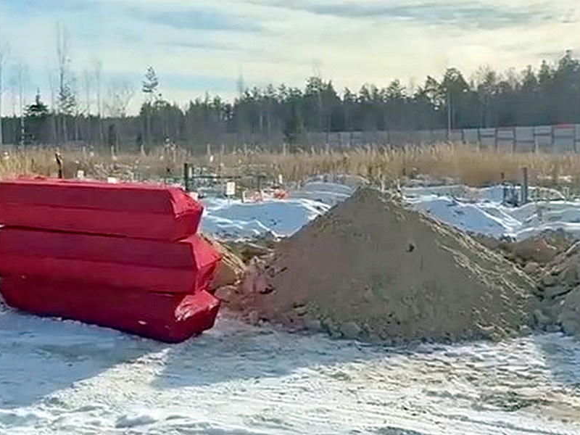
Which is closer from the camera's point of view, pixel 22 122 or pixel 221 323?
pixel 221 323

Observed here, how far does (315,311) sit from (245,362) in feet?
3.56

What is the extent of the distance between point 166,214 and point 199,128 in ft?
153

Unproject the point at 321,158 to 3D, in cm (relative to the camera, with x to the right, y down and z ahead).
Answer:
(80, -149, 2188)

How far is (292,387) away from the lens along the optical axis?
526 centimetres

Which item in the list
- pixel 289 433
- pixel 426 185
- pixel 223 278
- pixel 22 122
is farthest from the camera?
pixel 22 122

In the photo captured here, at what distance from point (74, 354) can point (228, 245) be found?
3.54 m

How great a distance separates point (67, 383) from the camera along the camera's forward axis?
5277mm

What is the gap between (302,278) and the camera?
23.3 ft

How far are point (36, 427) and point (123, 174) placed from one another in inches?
679

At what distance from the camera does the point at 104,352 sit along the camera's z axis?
601 centimetres

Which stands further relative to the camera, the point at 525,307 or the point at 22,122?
the point at 22,122

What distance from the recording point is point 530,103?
61673mm

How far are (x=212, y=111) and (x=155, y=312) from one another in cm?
5458

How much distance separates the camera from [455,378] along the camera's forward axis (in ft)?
18.1

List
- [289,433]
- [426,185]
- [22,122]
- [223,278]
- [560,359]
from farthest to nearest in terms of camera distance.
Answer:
[22,122], [426,185], [223,278], [560,359], [289,433]

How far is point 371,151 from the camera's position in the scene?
2265 cm

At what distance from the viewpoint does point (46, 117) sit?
150 ft

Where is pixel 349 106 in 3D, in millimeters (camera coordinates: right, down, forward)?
(4425, -8240, 64228)

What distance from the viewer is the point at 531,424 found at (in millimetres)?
4631

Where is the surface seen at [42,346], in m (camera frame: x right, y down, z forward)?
(-1.77, 0.93, 6.15)

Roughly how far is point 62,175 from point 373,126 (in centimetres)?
4361

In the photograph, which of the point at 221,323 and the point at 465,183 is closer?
the point at 221,323
